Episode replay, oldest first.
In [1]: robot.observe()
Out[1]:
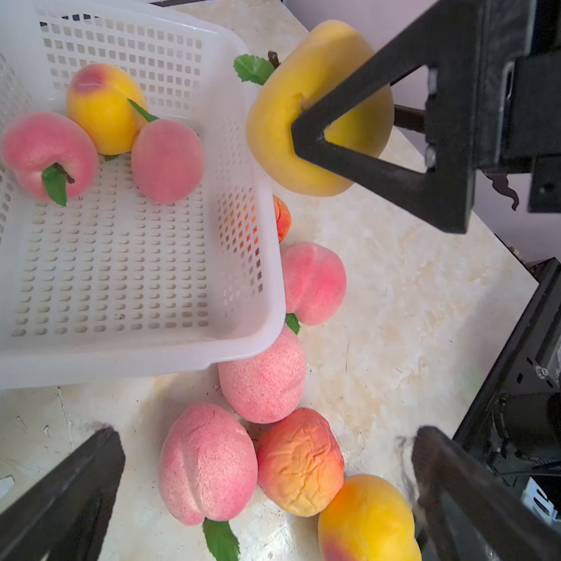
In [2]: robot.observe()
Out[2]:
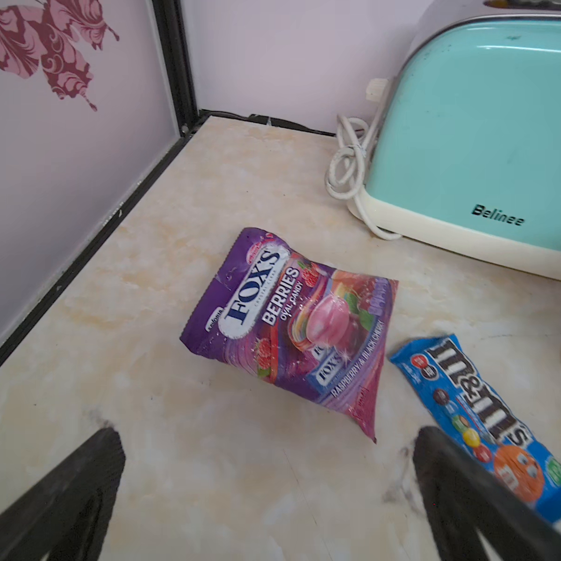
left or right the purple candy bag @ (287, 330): Right
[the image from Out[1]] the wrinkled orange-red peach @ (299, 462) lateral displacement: Right 3 cm
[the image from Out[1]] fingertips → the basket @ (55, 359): 15 cm
